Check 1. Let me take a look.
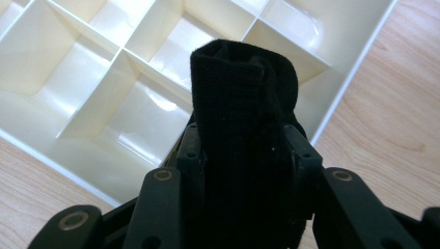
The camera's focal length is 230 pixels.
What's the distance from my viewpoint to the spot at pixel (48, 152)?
approx. 10.3 cm
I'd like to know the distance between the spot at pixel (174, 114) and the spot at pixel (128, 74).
approx. 4.5 cm
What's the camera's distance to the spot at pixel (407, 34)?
approx. 20.6 cm
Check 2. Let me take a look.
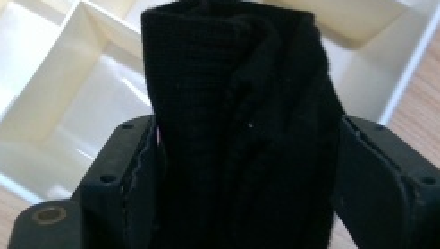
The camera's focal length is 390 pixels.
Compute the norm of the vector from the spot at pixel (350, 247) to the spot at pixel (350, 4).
approx. 11.4 cm
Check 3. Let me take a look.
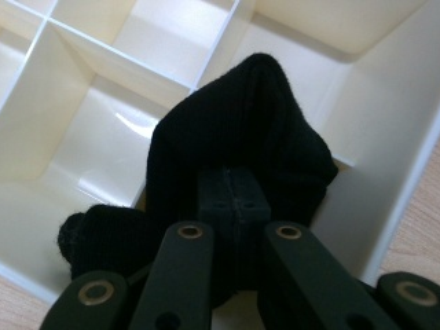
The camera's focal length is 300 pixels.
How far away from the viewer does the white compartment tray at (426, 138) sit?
approx. 7.1 cm
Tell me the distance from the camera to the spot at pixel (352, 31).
approx. 13.5 cm
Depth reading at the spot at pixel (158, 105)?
approx. 14.5 cm
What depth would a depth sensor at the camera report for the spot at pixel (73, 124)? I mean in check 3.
approx. 14.2 cm
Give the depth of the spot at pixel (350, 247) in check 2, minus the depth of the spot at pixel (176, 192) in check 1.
12.7 cm
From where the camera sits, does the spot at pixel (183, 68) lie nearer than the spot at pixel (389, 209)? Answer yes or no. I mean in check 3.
no
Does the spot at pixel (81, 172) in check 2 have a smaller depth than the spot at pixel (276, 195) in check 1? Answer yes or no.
no
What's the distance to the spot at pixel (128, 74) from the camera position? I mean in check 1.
approx. 15.9 cm
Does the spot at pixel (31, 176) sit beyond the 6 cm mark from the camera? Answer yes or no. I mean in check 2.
yes
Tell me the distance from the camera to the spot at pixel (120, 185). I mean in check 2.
approx. 6.8 cm
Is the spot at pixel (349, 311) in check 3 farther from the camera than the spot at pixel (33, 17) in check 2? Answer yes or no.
no
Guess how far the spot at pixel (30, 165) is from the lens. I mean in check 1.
approx. 16.9 cm
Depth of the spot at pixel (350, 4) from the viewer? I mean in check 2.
approx. 17.3 cm
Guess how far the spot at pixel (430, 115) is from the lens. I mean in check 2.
approx. 19.8 cm
